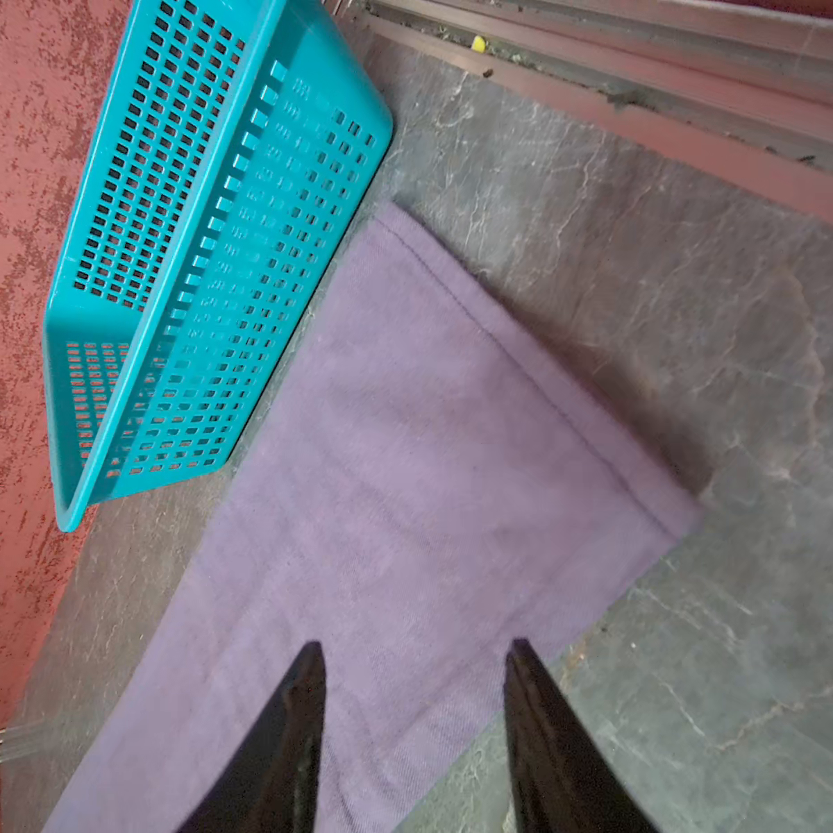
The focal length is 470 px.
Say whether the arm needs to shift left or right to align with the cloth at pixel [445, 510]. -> Right
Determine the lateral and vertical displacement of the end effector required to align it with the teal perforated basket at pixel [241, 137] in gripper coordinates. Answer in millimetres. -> 81 millimetres left / 96 millimetres up
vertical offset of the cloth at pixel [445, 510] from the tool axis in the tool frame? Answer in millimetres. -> 55 millimetres down
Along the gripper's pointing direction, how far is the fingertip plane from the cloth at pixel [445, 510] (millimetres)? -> 121 millimetres
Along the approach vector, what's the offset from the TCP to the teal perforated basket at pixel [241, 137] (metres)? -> 0.189 metres
